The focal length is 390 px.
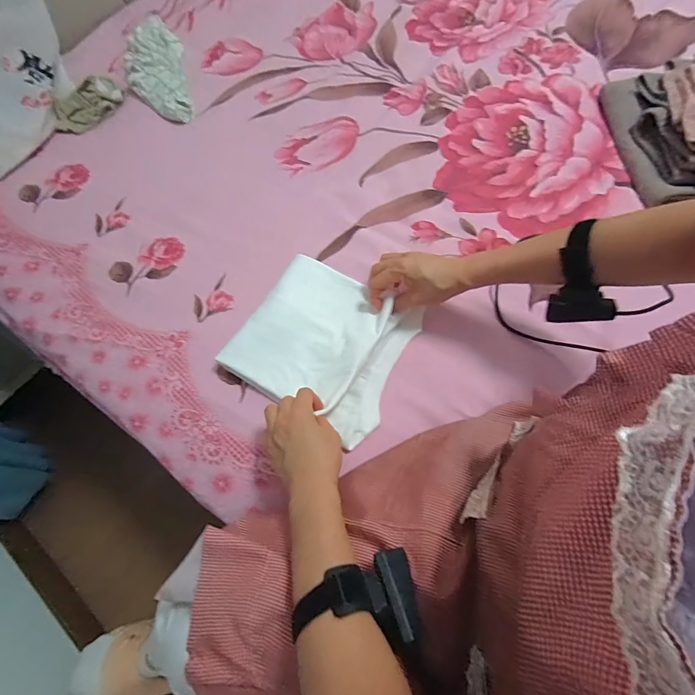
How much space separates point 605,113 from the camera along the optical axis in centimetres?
71.4

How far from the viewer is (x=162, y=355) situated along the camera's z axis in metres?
0.592

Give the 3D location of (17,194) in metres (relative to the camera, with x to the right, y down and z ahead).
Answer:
(-0.619, -0.287, 0.731)

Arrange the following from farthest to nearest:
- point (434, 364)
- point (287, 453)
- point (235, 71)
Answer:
1. point (235, 71)
2. point (434, 364)
3. point (287, 453)

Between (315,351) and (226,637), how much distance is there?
33.7 centimetres

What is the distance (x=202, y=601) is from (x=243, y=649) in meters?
0.054

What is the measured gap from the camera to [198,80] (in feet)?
2.776

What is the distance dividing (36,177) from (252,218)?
0.443 meters

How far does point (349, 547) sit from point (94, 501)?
1.057 metres

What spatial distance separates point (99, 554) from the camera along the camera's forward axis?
1.023m

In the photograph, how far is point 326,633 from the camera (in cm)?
28.4

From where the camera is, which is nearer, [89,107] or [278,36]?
[89,107]

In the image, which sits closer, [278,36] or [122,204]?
[122,204]

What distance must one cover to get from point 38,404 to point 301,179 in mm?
962

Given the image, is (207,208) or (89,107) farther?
(89,107)

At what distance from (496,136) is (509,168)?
85 millimetres

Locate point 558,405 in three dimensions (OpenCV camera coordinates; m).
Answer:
(0.166, 0.046, 0.306)

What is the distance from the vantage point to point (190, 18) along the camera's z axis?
2.967 feet

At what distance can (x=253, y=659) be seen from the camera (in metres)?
0.334

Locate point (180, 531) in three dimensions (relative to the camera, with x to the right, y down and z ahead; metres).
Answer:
(-0.500, 0.550, 1.168)

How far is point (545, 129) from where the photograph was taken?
0.714m

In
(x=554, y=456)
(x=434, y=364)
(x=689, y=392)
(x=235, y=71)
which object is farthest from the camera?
(x=235, y=71)

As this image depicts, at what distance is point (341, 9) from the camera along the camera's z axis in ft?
2.950
